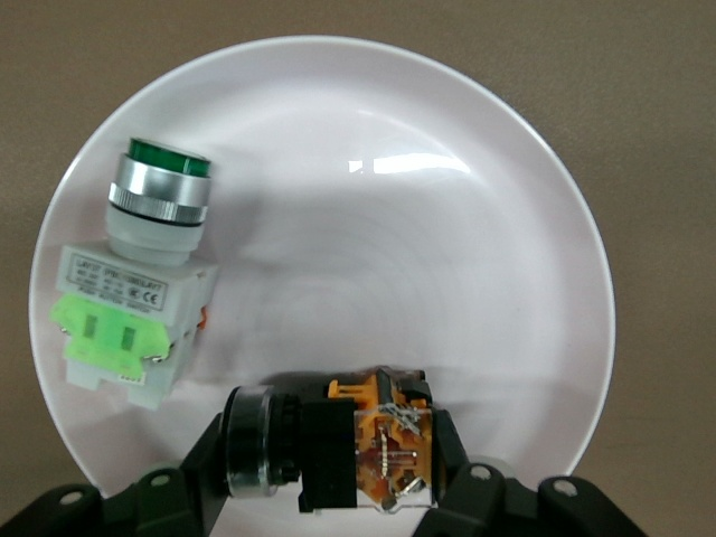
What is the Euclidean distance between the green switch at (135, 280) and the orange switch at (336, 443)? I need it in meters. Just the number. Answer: 0.075
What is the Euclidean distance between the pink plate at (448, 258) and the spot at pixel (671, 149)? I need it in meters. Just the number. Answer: 0.080
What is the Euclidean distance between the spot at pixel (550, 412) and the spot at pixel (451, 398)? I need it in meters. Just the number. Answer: 0.034
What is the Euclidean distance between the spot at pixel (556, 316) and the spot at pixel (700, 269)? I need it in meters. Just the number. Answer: 0.053
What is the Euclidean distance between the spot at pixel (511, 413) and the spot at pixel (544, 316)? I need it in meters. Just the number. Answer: 0.037
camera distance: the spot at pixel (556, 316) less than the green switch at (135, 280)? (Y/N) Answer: N
